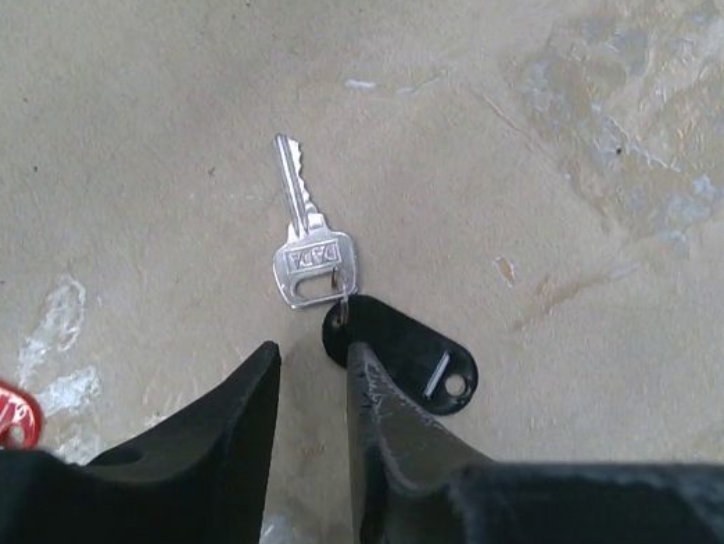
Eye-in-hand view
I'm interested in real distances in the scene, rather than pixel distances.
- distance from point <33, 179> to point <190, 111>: 0.052 m.
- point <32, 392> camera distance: 0.153 m.
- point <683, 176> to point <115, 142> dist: 0.177 m.
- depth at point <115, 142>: 0.162 m.
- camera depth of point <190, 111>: 0.165 m.
